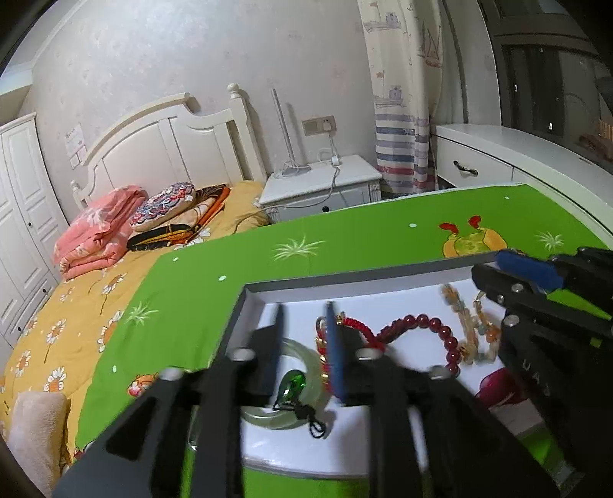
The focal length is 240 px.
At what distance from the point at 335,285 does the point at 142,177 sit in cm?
152.5

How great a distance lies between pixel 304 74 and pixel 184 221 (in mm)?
941

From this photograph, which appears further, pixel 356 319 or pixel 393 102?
pixel 393 102

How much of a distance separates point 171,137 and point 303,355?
4.569 ft

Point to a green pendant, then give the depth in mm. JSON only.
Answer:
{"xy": [293, 385], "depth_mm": 150}

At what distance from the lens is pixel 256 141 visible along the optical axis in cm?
116.8

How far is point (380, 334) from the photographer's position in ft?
0.583

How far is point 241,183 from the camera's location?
3.973ft

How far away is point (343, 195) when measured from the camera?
3.112ft

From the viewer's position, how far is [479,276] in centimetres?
11.9

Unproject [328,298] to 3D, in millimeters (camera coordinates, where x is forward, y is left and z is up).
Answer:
(233, -22, -47)

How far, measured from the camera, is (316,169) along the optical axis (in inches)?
44.86

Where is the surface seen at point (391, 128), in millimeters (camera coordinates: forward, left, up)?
(861, -365, 523)

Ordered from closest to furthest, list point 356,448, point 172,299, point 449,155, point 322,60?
point 356,448, point 172,299, point 449,155, point 322,60

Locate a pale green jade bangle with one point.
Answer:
(307, 354)

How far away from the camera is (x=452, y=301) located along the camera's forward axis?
0.187m

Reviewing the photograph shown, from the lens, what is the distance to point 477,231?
0.259 metres

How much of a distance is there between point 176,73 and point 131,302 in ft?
4.276

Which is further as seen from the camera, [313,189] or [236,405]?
[313,189]

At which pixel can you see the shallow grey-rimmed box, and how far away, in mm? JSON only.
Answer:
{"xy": [245, 303], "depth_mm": 230}
